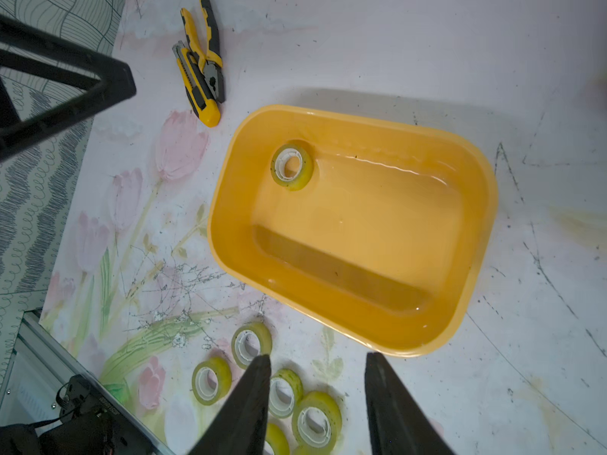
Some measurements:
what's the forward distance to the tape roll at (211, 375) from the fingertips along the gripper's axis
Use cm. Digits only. 14.7
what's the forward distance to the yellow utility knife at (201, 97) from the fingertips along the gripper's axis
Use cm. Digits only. 33.0
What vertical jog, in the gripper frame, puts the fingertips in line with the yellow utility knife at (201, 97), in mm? up 76
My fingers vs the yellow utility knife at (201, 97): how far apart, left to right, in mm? left 162
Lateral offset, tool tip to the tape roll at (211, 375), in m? left 0.134
